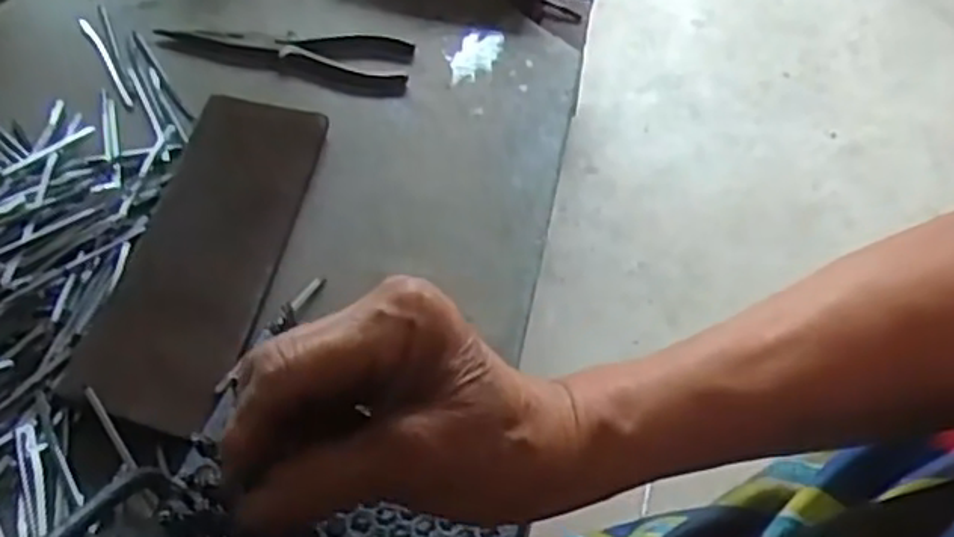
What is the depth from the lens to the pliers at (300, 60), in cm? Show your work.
Edge pixels: (153, 33), (414, 53)
True span across the line of sight ≈ 19.7 cm
Span in the image = √((414 − 153)² + (53 − 33)²) = 262 px
Focal length ≈ 910 px
Distance = focal length × true span / span in the image = 910 × 19.7 / 262 = 68.4 cm
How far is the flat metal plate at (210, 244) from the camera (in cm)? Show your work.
Edge pixels: (288, 107), (123, 418)
True span across the line of sight ≈ 21.5 cm
Span in the image = √((288 − 123)² + (418 − 107)²) = 352 px
Distance = focal length × true span / span in the image = 910 × 21.5 / 352 = 55.6 cm
